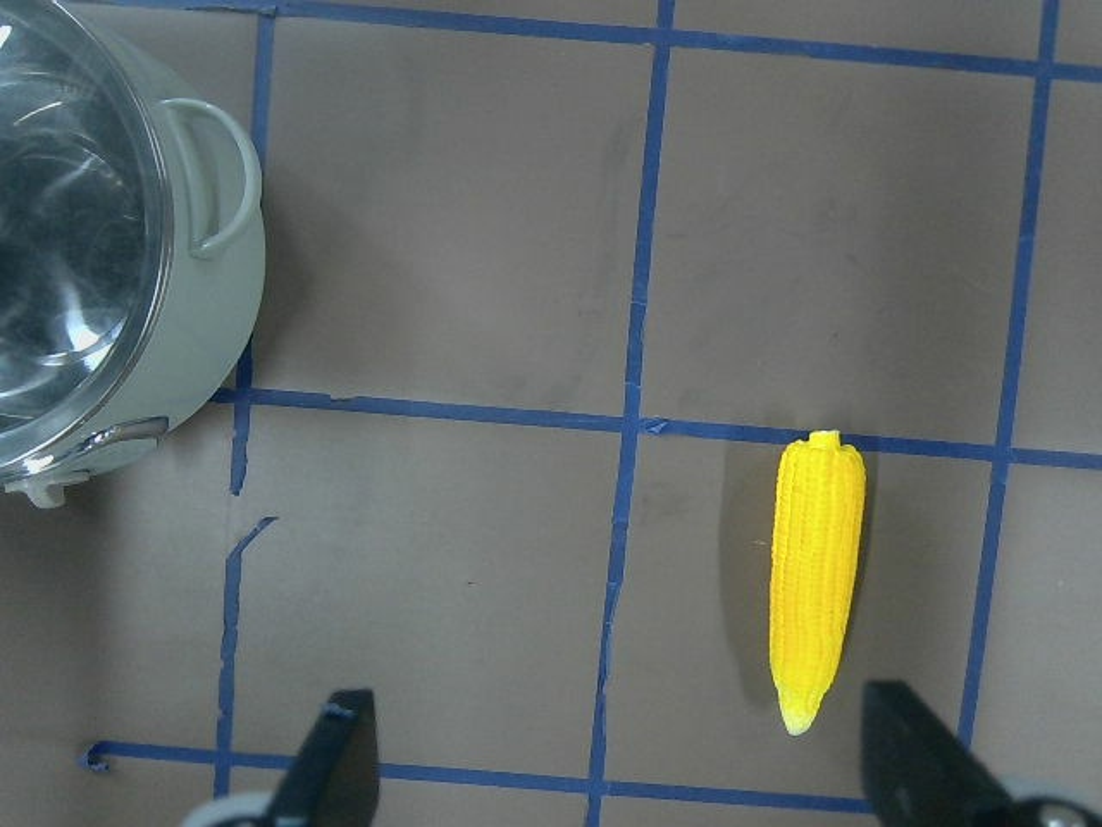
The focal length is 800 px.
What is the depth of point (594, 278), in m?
0.492
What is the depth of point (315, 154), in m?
0.487
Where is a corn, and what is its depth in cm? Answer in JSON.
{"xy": [817, 579], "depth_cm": 46.1}
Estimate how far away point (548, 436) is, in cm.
50.0
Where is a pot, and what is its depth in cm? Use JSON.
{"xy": [188, 295], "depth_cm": 37.2}
